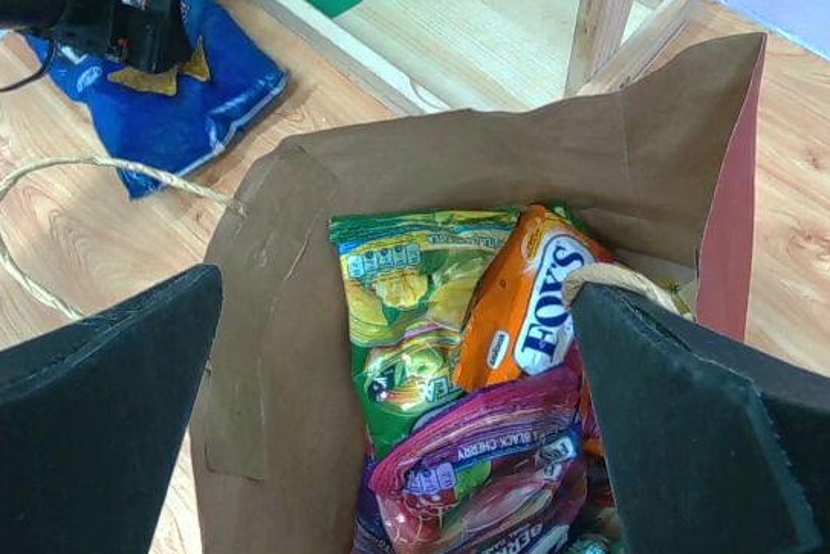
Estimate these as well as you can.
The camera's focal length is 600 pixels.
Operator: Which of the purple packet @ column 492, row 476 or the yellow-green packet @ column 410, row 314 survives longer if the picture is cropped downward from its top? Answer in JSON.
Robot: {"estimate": "the purple packet"}
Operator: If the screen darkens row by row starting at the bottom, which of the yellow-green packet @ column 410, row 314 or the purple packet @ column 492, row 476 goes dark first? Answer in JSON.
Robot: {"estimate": "the purple packet"}
